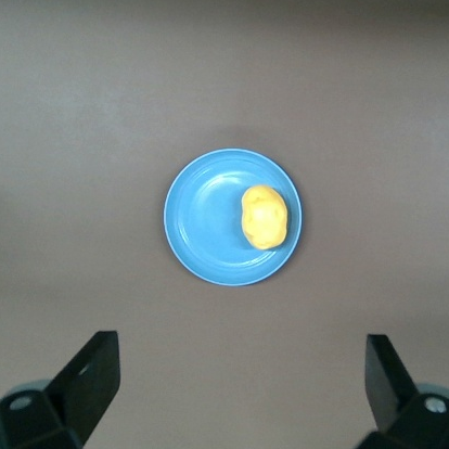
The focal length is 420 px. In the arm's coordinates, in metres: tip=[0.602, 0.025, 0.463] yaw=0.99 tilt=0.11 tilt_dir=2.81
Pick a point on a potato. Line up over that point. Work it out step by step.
Potato: pixel (264, 216)
Where the gripper would land: (271, 235)
Error right in the image ≈ -0.009 m
Error up in the image ≈ 0.024 m
Image right, in the arm's axes = (cos(yaw), sin(yaw)) = (cos(0.99), sin(0.99)) = (0.549, 0.836)
Image up, in the arm's axes = (-sin(yaw), cos(yaw)) = (-0.836, 0.549)
Move = error right · image right + error up · image up = -0.009 · (0.549, 0.836) + 0.024 · (-0.836, 0.549) = (-0.025, 0.006) m
New position = tip + move = (0.602, 0.025) + (-0.025, 0.006) = (0.577, 0.031) m
Length of the move = √((-0.025)² + 0.006²) = 0.026 m
Lined up to begin with (within 0.02 m)? 0.026 ≥ 0.02, so no
